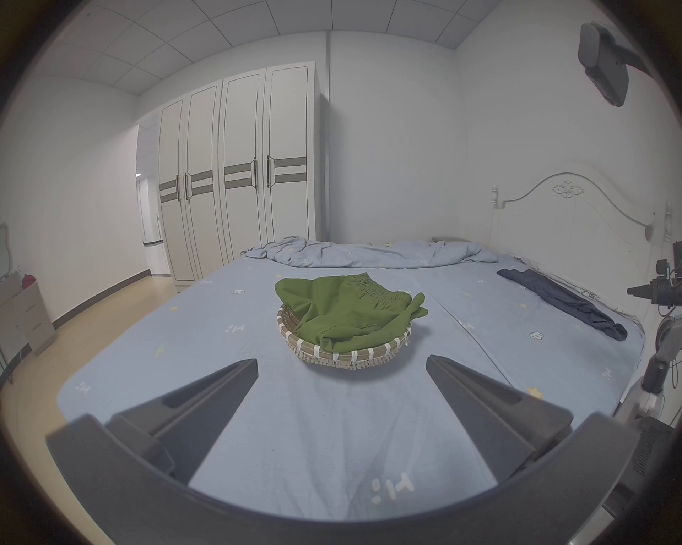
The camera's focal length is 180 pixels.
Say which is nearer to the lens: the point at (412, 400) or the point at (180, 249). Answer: the point at (412, 400)
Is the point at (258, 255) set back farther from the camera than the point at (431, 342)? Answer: yes
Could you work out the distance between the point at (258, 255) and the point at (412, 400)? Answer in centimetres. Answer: about 108.0 centimetres
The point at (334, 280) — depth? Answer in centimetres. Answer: about 46.8 centimetres
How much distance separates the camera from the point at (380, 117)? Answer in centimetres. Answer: about 148.9 centimetres
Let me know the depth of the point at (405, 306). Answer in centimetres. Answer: about 36.1 centimetres
